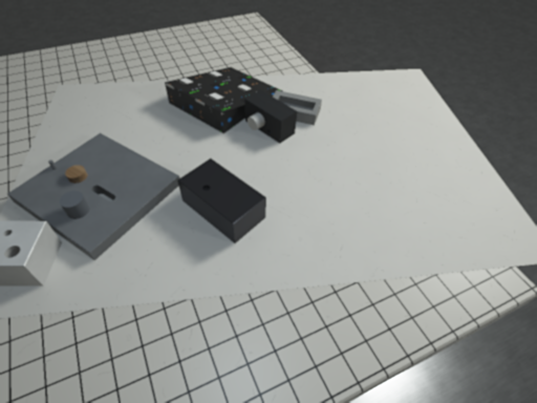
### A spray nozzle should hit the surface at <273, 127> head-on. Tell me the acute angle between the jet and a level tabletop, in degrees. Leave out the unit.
1

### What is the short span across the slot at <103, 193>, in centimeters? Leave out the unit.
1.0

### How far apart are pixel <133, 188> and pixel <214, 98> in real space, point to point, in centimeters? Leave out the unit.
18.4

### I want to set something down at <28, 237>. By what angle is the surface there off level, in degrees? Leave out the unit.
0

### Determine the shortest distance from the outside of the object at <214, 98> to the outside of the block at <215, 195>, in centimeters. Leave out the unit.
9.0

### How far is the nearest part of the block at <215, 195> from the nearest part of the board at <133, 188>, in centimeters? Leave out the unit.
2.0

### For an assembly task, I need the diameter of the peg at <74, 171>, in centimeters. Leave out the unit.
2.2

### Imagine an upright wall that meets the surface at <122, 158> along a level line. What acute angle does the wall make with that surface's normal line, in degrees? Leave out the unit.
0

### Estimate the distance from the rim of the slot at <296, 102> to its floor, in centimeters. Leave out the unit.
1.1

